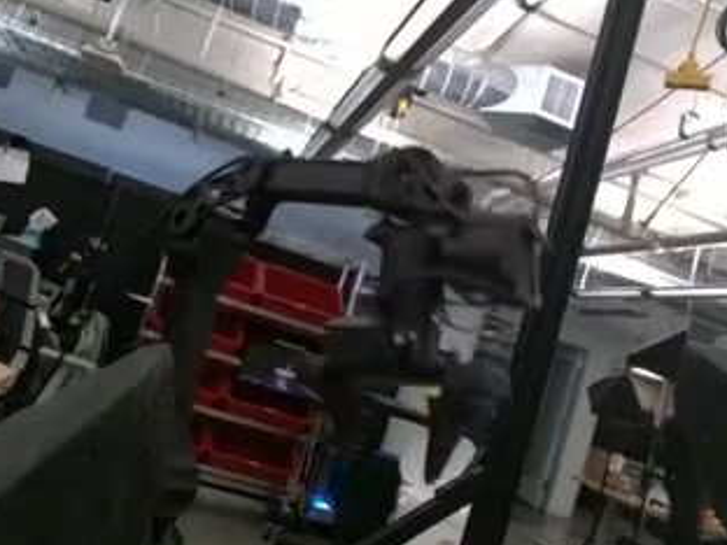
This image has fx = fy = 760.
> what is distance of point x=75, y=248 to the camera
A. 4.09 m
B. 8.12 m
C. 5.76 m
A
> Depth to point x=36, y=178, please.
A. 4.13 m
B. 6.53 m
A
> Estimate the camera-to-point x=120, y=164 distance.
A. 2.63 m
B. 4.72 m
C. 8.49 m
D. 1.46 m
B
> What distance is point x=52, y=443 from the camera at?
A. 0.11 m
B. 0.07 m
B
